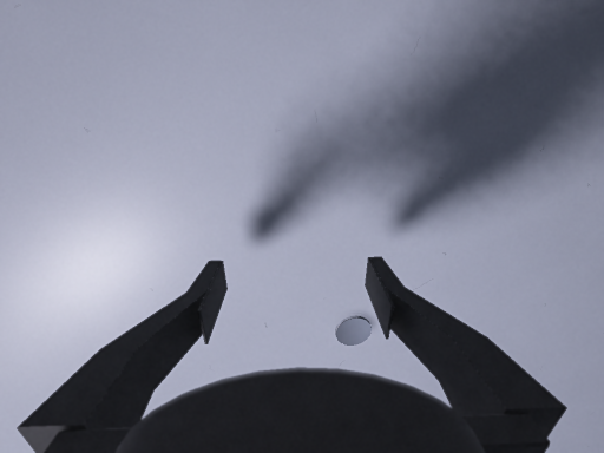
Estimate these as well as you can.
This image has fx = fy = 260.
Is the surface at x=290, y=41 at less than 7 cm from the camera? No
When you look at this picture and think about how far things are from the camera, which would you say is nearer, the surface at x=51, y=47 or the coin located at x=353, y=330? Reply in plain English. When the surface at x=51, y=47 and the coin located at x=353, y=330 are compared by distance to the camera, the closer is the surface at x=51, y=47.
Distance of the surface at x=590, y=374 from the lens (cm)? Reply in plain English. The camera is separated from the surface at x=590, y=374 by 20.9 cm.
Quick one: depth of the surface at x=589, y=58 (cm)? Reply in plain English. Seen from the camera, the surface at x=589, y=58 lies at a depth of 11.4 cm.
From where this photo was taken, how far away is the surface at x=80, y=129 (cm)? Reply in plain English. In this image, the depth of the surface at x=80, y=129 is roughly 10.7 cm.
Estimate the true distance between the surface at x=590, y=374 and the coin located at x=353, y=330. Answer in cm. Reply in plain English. The 3D distance between the surface at x=590, y=374 and the coin located at x=353, y=330 comes to 20.9 cm.
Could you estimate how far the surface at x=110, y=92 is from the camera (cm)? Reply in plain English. Measured from the camera, the surface at x=110, y=92 is 10.3 cm away.
